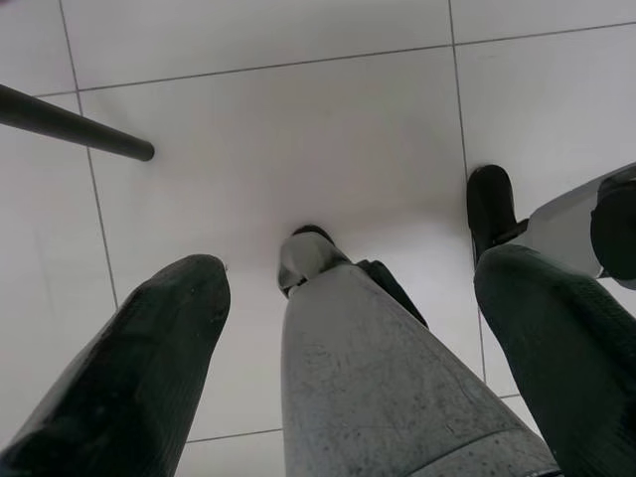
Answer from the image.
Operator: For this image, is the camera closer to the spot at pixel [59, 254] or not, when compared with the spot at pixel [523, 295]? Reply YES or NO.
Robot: NO
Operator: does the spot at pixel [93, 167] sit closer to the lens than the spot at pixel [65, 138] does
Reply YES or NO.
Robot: NO
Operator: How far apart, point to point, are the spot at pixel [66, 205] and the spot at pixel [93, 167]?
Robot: Somewhere around 0.071 m.
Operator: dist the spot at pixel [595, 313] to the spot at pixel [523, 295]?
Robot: I'd say 0.017 m.
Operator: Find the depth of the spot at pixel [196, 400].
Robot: The camera is 0.084 m from the spot at pixel [196, 400].
